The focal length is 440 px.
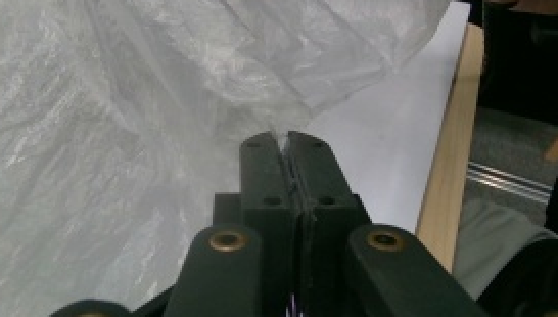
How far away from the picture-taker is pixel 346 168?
297 millimetres

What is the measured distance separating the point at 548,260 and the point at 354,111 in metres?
0.177

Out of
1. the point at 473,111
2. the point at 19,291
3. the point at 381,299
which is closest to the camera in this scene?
the point at 381,299

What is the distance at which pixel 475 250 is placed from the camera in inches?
14.16

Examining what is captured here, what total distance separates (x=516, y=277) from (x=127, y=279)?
277 millimetres

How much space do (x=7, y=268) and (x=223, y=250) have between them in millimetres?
183

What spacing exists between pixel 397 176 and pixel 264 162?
0.712ft

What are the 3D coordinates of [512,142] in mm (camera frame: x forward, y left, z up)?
(1202, -599, 44)

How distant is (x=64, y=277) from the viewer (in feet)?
0.670

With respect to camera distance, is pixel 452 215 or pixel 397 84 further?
pixel 397 84

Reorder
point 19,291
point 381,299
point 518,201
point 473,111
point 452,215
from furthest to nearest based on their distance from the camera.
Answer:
point 518,201
point 473,111
point 452,215
point 19,291
point 381,299

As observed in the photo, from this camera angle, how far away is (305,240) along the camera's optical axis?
8.1 centimetres

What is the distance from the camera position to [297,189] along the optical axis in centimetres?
8.9

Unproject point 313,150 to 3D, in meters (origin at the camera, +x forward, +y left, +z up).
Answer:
(0.101, -0.008, 0.002)

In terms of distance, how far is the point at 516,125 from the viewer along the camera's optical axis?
1.266m

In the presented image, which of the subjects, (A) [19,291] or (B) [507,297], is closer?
(A) [19,291]

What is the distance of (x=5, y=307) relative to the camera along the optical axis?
0.628 ft

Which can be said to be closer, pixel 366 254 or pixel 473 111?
pixel 366 254

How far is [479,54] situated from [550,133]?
0.954 metres

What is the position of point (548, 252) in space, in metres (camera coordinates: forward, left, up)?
(0.355, -0.202, -0.070)

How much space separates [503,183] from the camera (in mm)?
1082

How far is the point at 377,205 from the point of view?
27.5 cm

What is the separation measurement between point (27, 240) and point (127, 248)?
0.162 feet
